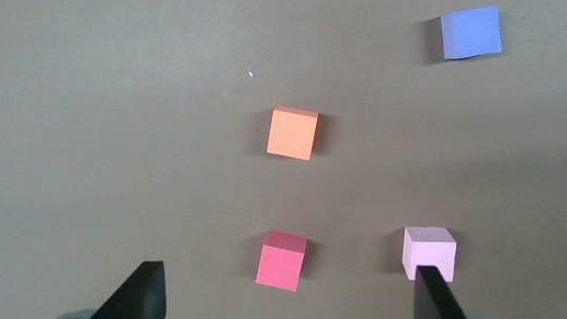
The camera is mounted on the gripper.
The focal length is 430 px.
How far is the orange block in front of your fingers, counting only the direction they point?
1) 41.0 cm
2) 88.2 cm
1) 41.0 cm
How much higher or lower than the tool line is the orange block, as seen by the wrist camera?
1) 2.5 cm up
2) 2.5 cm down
1) 2.5 cm up
